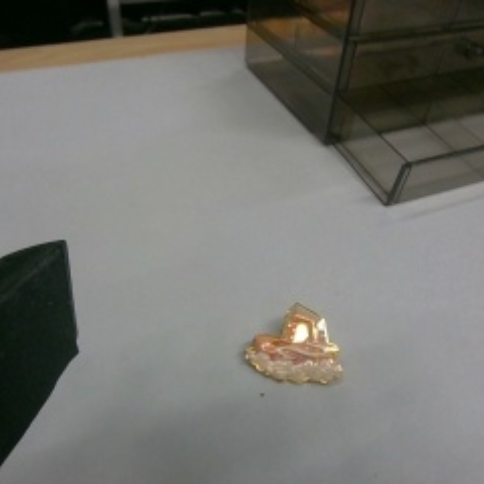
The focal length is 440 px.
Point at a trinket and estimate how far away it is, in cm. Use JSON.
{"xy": [295, 345], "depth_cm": 18.0}
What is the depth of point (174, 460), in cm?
15.5
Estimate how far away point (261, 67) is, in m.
0.35
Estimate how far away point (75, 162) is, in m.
0.27
